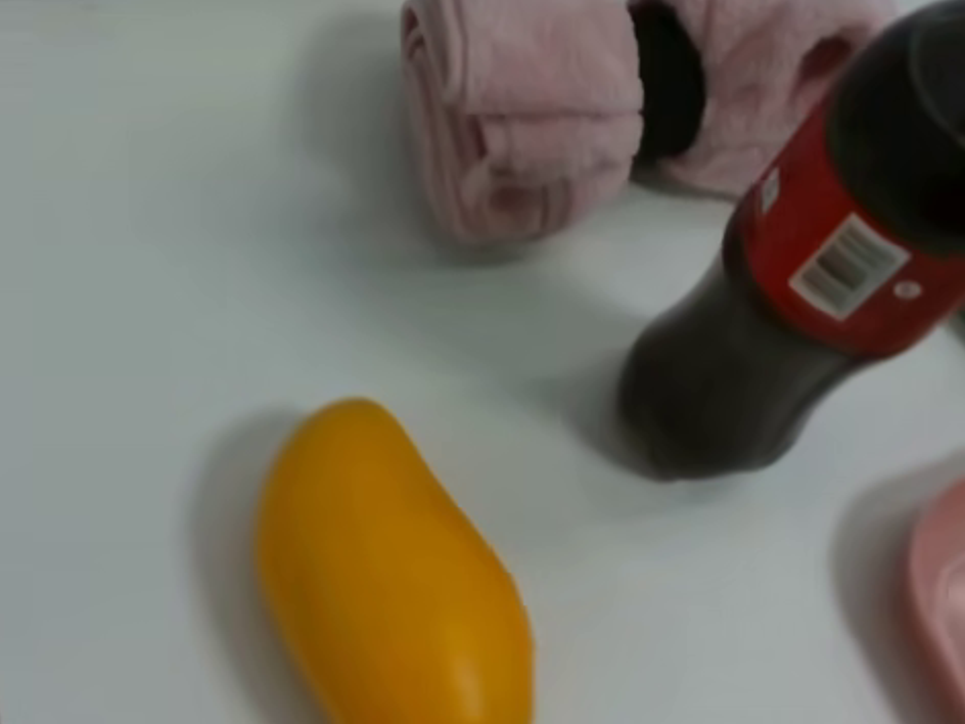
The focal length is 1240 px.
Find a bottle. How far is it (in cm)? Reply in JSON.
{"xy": [931, 168], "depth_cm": 27.1}
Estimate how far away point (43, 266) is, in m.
0.415
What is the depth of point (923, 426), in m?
0.459
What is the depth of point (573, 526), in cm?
41.3
